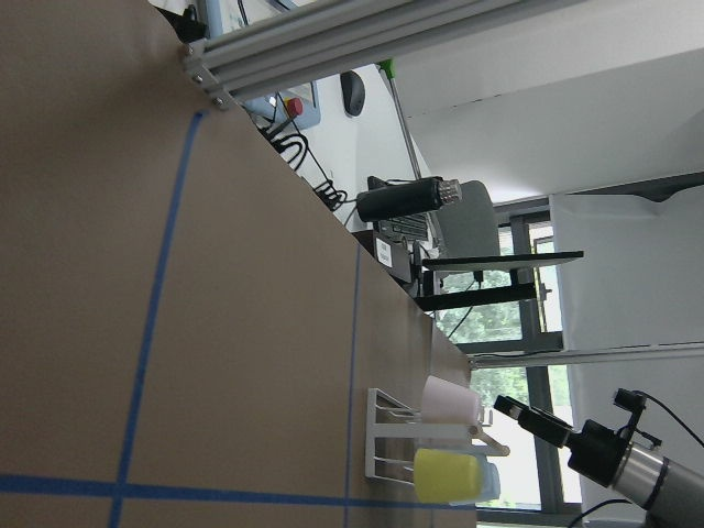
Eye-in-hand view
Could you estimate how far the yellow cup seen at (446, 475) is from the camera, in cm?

Around 74.2 centimetres.

